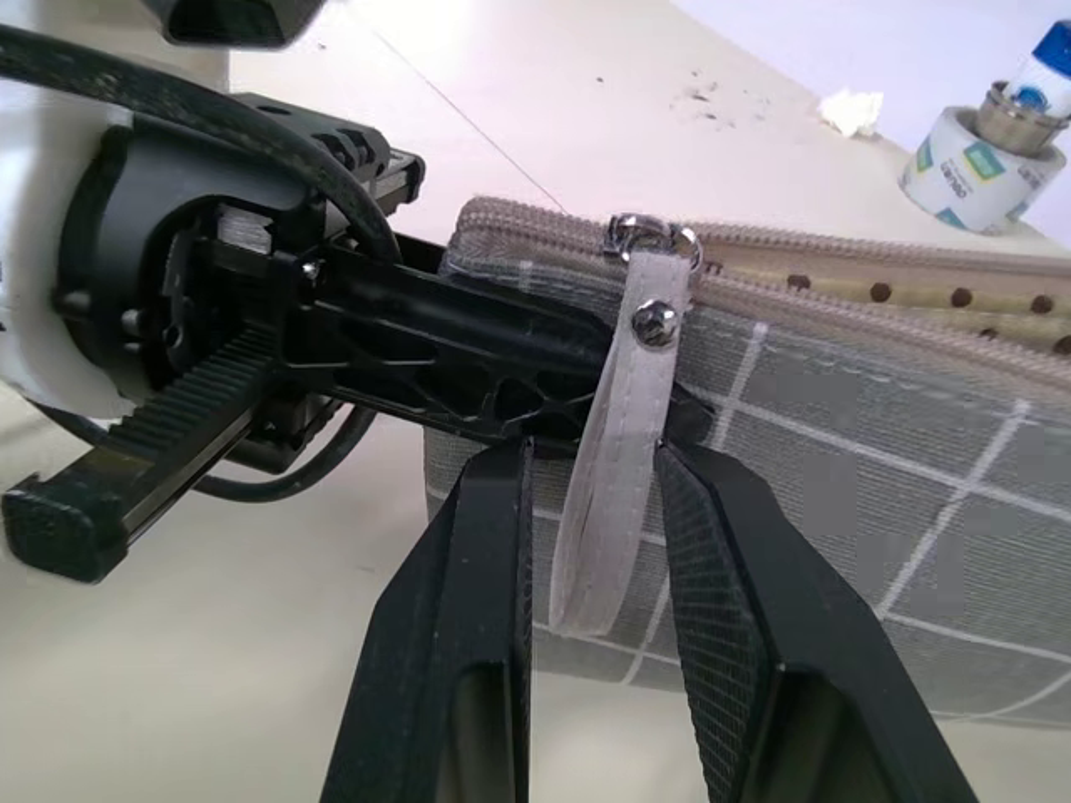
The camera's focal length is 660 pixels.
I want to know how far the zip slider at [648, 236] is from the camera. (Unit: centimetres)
10.3 centimetres.

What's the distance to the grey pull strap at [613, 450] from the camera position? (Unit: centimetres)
10.3 centimetres.

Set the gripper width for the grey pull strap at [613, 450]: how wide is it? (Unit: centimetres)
1.1 centimetres.

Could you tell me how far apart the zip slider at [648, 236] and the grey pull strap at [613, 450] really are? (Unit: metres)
0.034 metres.

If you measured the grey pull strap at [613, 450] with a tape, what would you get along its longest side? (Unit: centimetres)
6.6 centimetres.

